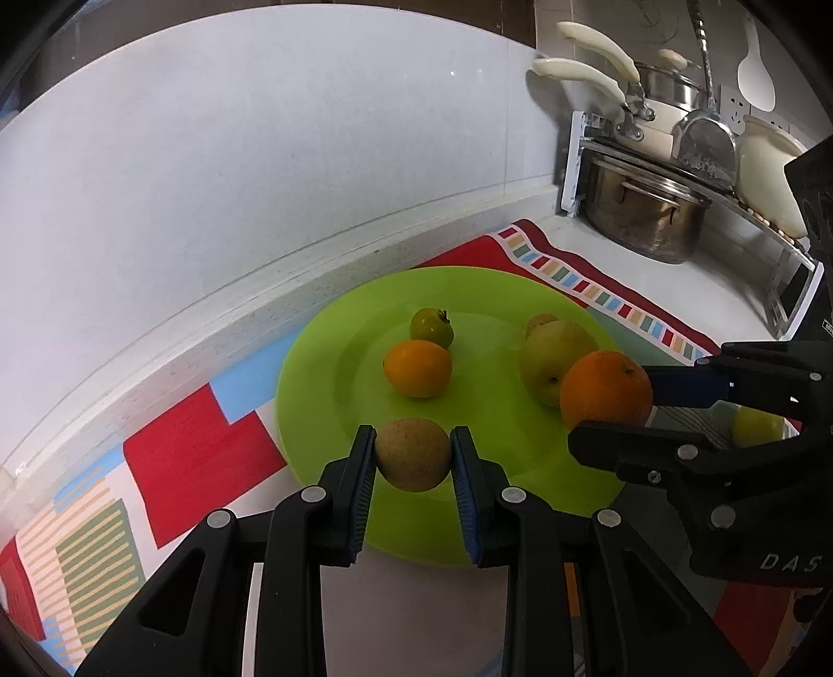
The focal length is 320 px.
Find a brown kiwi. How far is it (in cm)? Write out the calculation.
Position in the image: (413, 453)
Endpoints: (376, 455), (451, 455)
Apparent size = 451 − 376 = 75 px
True size ≈ 2.5 cm
Distance = focal length × true size ÷ apparent size = 320 × 2.5 ÷ 75 = 10.7 cm
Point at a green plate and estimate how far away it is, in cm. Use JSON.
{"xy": [313, 375], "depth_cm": 18.5}
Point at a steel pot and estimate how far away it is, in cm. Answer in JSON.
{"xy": [641, 214], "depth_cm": 29.9}
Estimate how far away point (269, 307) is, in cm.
20.3
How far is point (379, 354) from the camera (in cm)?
20.8
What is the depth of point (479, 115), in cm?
24.6
